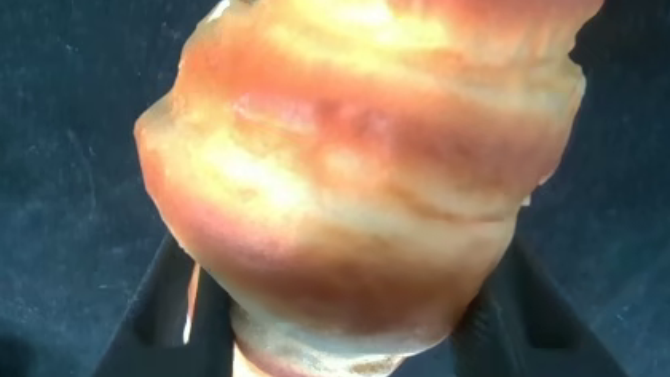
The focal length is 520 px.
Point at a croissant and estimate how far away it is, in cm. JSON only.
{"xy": [351, 136], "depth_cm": 6.8}
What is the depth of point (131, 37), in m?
0.10
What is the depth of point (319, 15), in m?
0.07
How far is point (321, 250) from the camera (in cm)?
7.1
